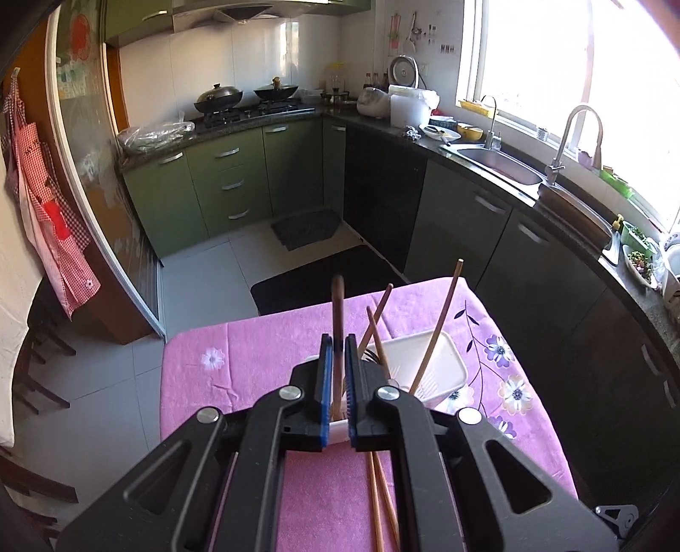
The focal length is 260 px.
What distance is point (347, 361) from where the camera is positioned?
0.10 meters

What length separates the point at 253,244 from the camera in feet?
5.64

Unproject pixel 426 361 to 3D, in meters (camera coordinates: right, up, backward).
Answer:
(0.082, -0.075, -0.221)

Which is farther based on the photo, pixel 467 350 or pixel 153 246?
pixel 153 246

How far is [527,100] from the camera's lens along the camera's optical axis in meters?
0.87

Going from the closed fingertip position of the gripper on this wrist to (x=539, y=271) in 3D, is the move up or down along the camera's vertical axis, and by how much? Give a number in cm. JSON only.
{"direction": "up", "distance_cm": 5.9}

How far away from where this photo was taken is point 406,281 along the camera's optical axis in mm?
1427

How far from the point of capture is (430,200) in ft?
3.33

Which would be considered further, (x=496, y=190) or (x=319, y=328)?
(x=496, y=190)

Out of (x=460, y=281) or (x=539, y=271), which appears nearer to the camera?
(x=460, y=281)

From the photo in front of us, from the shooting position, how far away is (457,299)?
47.2 cm

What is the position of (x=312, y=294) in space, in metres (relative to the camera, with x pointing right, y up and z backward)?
(-0.133, -0.084, -1.423)

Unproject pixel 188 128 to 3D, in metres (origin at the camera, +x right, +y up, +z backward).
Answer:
(-0.902, 0.914, -1.207)

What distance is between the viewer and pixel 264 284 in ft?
4.81

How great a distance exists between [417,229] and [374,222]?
0.37m

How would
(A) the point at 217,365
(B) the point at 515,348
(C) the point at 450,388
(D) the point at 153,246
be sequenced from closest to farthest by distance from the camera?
1. (C) the point at 450,388
2. (A) the point at 217,365
3. (B) the point at 515,348
4. (D) the point at 153,246

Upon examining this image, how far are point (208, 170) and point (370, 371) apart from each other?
1.61 meters

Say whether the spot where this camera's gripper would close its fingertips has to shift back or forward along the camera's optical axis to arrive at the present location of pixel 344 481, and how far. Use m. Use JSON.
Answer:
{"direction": "forward", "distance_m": 0.131}

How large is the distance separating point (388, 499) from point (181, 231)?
5.816 feet

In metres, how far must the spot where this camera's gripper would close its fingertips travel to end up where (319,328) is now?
0.30

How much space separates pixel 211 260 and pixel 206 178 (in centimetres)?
54.7

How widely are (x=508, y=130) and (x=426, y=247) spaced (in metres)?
0.81

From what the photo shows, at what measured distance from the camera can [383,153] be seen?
3.744 feet

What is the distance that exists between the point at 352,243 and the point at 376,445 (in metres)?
1.68

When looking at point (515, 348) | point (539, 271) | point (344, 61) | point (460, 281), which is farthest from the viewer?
point (344, 61)

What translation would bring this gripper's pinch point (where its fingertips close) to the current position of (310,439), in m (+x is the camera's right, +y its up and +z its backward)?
(-0.007, -0.012, 0.064)

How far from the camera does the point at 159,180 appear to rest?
118.6 centimetres
